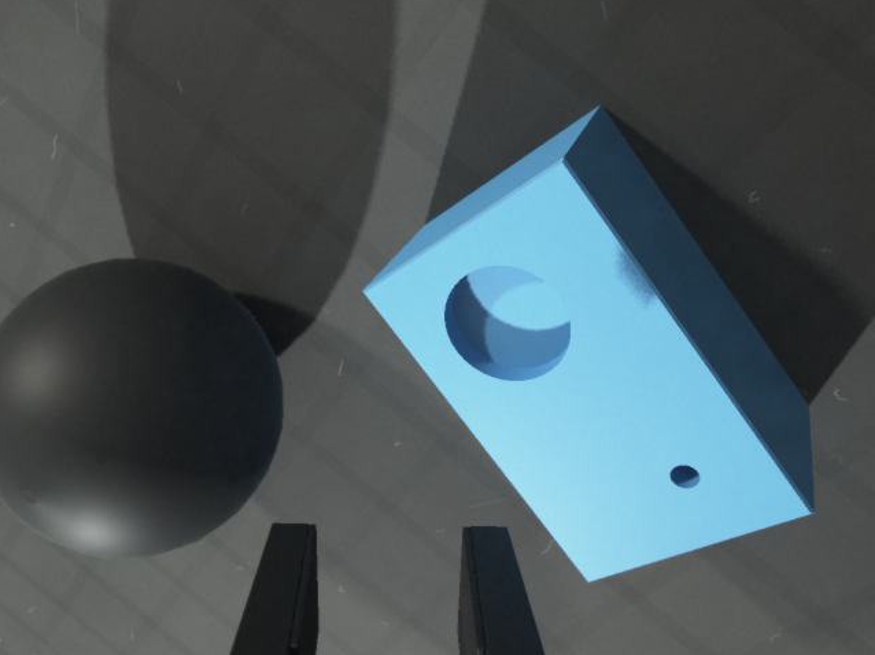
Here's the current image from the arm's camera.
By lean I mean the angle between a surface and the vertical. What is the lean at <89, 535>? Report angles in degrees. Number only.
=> 67
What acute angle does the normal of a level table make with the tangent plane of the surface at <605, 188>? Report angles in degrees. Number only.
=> 0
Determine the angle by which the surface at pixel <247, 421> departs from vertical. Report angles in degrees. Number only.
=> 7
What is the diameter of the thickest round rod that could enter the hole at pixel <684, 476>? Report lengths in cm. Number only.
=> 0.5
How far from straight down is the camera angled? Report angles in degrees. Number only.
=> 34
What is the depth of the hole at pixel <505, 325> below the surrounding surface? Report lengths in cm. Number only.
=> 0.5
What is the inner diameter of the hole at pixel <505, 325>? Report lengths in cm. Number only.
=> 2.2
